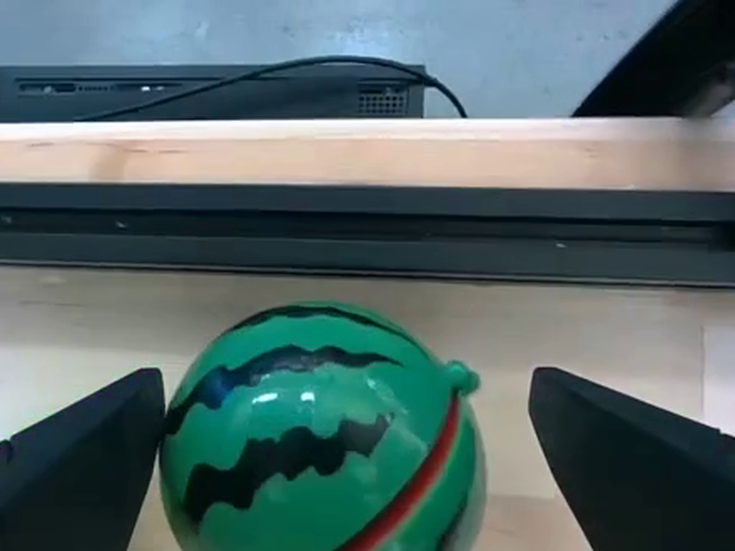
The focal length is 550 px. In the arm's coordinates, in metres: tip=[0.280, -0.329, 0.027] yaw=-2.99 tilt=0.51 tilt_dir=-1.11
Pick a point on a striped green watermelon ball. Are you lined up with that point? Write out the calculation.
Striped green watermelon ball: at (323, 451)
Going straight down, the gripper lands at: (363, 391)
Error right in the picture ~ -0.004 m
Error up in the picture ~ -0.008 m
Picture right, in the arm's axes = (cos(yaw), sin(yaw)) = (cos(-2.99), sin(-2.99)) = (-0.989, -0.151)
Picture up, in the arm's axes = (-sin(yaw), cos(yaw)) = (0.151, -0.989)
Move = error right * picture right + error up * picture up = -0.004 * (-0.989, -0.151) + (-0.008) * (0.151, -0.989) = (0.003, 0.009) m
Target = tip + move = (0.280, -0.329) + (0.003, 0.009) = (0.283, -0.320) m
Distance to move = sqrt(0.003**2 + 0.009**2) = 0.009 m
Lined up (within 0.02 m)? 0.009 < 0.02, so yes
